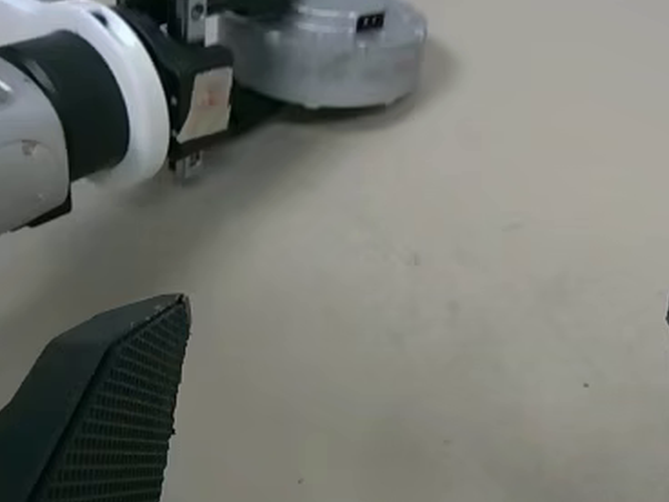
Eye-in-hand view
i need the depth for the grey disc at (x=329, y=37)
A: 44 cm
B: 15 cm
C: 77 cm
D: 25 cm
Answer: D
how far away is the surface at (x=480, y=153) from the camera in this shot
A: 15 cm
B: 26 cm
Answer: B
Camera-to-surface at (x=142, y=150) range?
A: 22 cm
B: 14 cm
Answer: A
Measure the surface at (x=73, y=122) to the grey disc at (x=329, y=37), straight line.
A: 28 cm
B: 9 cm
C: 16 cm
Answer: B
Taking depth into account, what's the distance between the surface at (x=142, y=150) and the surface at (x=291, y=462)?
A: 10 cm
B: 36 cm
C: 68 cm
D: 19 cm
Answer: A
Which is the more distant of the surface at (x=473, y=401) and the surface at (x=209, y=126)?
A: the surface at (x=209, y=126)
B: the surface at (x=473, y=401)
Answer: A
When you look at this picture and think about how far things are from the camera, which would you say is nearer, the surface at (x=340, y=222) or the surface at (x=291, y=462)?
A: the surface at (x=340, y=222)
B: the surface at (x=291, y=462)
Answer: B
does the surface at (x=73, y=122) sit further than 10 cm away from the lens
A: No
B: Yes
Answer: B
